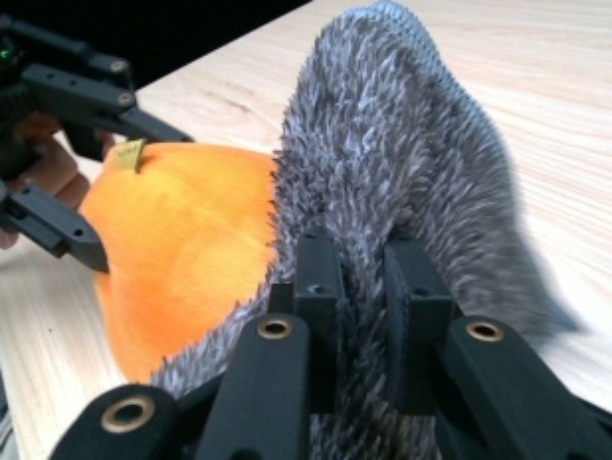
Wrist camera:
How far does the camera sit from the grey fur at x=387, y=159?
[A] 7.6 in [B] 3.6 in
[B] 3.6 in
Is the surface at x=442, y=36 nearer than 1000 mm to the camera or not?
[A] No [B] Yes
[B] Yes
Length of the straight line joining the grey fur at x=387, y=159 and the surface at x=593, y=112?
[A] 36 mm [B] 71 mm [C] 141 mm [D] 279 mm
[D] 279 mm
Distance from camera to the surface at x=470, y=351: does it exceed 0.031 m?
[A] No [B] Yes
[B] Yes
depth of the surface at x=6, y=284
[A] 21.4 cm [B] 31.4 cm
[B] 31.4 cm
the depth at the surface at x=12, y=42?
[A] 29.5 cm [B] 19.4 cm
[B] 19.4 cm
